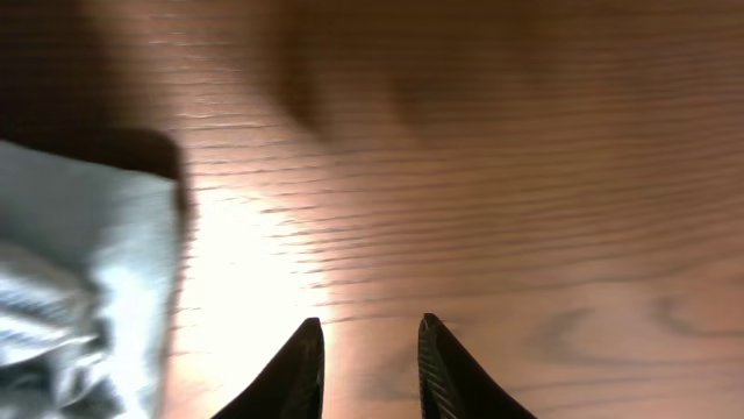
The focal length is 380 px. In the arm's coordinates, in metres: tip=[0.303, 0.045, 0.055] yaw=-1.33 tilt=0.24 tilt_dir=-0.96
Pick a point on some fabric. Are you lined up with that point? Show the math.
Fabric: at (88, 233)
Going straight down, the gripper lands at: (332, 237)
Gap right in the picture ≈ -0.089 m
Gap up in the picture ≈ 0.010 m
Picture right, in the arm's axes = (cos(yaw), sin(yaw)) = (cos(-1.33), sin(-1.33)) = (0.238, -0.971)
Picture up, in the arm's axes = (-sin(yaw), cos(yaw)) = (0.971, 0.238)
Move = gap right * picture right + gap up * picture up = -0.089 * (0.238, -0.971) + 0.010 * (0.971, 0.238) = (-0.011, 0.089) m
Target = tip + move = (0.303, 0.045) + (-0.011, 0.089) = (0.292, 0.134) m
Distance to move = sqrt((-0.011)^2 + 0.089^2) = 0.090 m
Lined up (within 0.02 m)? 0.090 >= 0.02, so no
